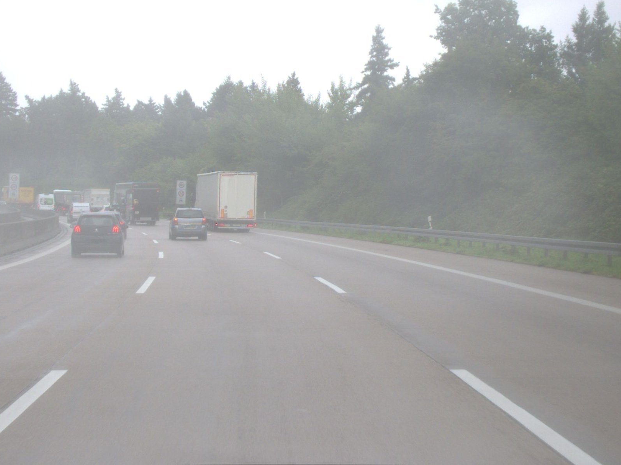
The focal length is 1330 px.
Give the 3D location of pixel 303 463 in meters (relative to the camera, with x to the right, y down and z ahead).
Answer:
(-0.04, 1.40, 8.14)

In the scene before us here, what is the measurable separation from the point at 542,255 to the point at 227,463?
3336 centimetres

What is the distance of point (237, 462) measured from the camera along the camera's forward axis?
8.17 m

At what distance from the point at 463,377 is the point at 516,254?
104ft

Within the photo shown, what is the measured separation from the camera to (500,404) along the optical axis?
419 inches

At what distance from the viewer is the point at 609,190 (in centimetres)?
4871

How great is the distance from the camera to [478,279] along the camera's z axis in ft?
96.4

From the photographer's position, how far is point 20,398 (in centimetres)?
1061

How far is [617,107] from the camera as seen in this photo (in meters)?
52.5

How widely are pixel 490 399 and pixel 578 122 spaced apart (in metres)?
54.5

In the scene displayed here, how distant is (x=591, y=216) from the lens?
50506mm

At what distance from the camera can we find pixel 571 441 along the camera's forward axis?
350 inches

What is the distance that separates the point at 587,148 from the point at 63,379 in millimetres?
53349

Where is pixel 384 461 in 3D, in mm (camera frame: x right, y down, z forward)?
(451, 1383, 8082)

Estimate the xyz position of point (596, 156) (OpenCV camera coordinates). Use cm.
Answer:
(1299, -343, 6064)

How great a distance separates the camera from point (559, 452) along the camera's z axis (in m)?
8.46
